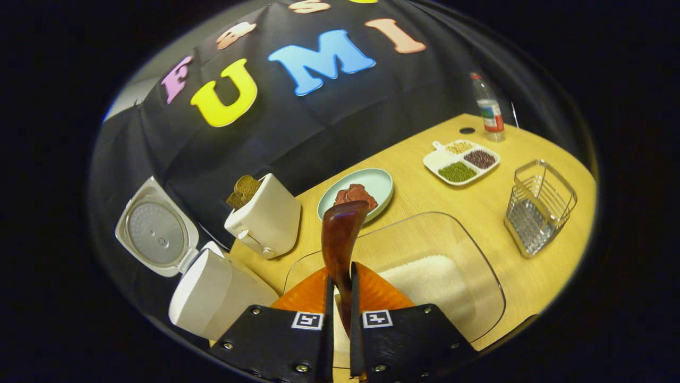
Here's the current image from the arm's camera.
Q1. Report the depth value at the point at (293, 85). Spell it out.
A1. Nineteen inches

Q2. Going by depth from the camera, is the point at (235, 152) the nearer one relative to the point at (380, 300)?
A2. No

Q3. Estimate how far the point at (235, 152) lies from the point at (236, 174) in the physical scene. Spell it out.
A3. Four inches

